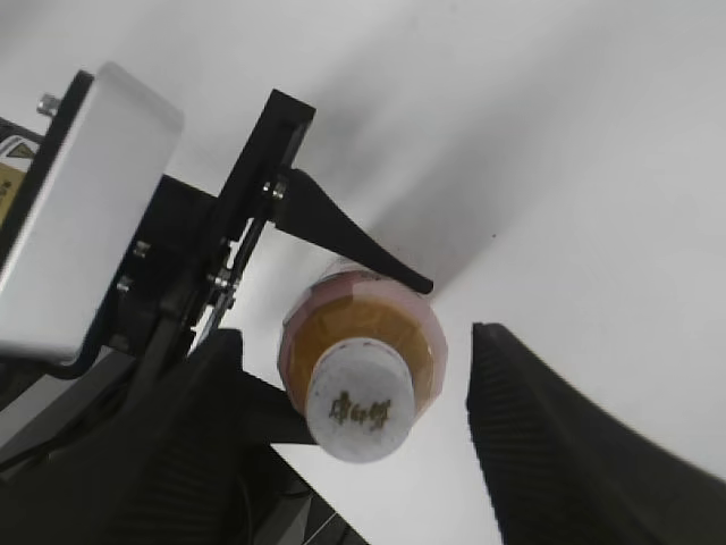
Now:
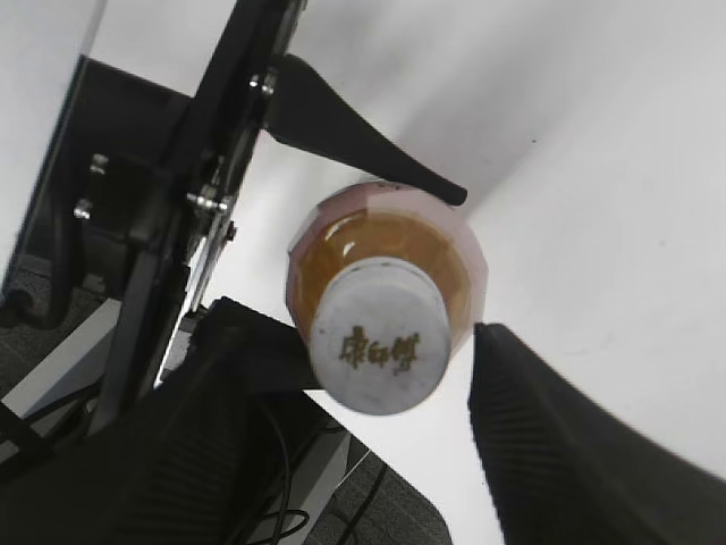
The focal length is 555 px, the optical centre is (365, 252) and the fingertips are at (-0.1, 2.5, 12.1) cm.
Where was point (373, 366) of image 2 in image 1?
[354, 424]
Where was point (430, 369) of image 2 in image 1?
[398, 428]
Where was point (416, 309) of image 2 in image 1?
[389, 381]
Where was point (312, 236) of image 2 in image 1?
[306, 314]
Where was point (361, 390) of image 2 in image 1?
[344, 442]
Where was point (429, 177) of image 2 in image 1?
[403, 270]
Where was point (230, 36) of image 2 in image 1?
[249, 151]
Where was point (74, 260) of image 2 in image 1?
[106, 324]
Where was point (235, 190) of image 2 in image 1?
[243, 269]
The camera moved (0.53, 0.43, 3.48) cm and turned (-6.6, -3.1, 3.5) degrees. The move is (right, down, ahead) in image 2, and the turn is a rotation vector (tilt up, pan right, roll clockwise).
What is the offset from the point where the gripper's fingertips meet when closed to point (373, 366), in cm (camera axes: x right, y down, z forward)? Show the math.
In image 1: (354, 424)
Lens distortion: small
Corrected for the turn = (354, 424) rotated by (6.6, 3.1, -3.5) degrees = (392, 356)
Parallax in x = 392 − 373 = 19 px
Pixels from centre = 392 − 365 = 27 px
Depth = (focal length × move right − pixels from centre × move ahead) / parallax = (555 × 0.53 − 27 × 3.48) / 19 = (294.15 − 93.96) / 19 = 200.19 / 19 = 10.5 cm
Right of the camera = (x − centre x) × depth / focal length = (373 − 365) × 10.5 / 555 = 0.2 cm
Down from the camera = (y − centre y) × depth / focal length = (366 − 252) × 10.5 / 555 = 2.2 cm
Offset = (right, down, depth) − fingertips = (0.2, 2.2, 10.5) − (-0.1, 2.5, 12.1) = (0.3, -0.3, -1.6) cm
Is that point where the fingertips would close? maybe
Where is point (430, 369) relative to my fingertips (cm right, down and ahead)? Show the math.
In image 1: (398, 428)
Lens distortion: small
Corrected for the turn = (398, 428) rotated by (6.6, 3.1, -3.5) degrees = (435, 357)
Parallax in y = 357 − 369 = -12 px
Pixels from centre = 357 − 252 = 105 px
Depth = (focal length × move down − pixels from centre × move ahead) / parallax = (555 × 0.43 − 105 × 3.48) / (-12) = (238.65 − 365.4) / (-12) = -126.75 / (-12) = 10.6 cm
Right of the camera = (x − centre x) × depth / focal length = (430 − 365) × 10.6 / 555 = 1.2 cm
Down from the camera = (y − centre y) × depth / focal length = (369 − 252) × 10.6 / 555 = 2.2 cm
Offset = (right, down, depth) − fingertips = (1.2, 2.2, 10.6) − (-0.1, 2.5, 12.1) = (1.3, -0.3, -1.5) cm
Is that point where the fingertips would close? yes
